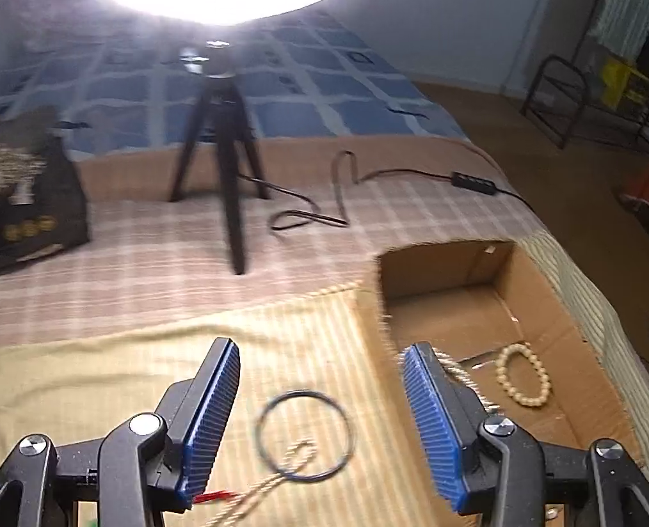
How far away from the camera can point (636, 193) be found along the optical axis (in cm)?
125.8

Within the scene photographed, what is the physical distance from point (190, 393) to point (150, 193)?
0.375 metres

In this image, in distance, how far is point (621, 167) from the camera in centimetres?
163.2

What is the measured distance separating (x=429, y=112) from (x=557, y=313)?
53.0cm

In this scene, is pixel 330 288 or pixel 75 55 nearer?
pixel 330 288

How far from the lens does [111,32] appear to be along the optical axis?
76.2 centimetres

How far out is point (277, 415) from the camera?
272mm

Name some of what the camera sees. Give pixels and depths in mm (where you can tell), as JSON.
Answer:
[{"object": "black ring", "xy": [304, 436]}, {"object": "thin bead chain", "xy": [271, 481]}, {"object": "black tripod", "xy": [222, 151], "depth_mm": 313}]

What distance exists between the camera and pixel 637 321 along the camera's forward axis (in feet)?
2.880

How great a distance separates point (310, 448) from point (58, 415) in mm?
190

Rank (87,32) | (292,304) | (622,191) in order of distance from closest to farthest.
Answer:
1. (292,304)
2. (87,32)
3. (622,191)

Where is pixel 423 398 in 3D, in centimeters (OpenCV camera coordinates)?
(2.5, 3.5, 9.4)

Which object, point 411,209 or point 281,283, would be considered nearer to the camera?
point 281,283

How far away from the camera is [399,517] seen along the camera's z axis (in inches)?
9.09

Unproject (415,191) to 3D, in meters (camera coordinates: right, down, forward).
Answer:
(0.117, -0.092, 0.491)

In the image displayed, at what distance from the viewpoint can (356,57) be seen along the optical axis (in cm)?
90.9

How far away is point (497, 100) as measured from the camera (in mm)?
1802

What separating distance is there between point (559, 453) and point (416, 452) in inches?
8.34
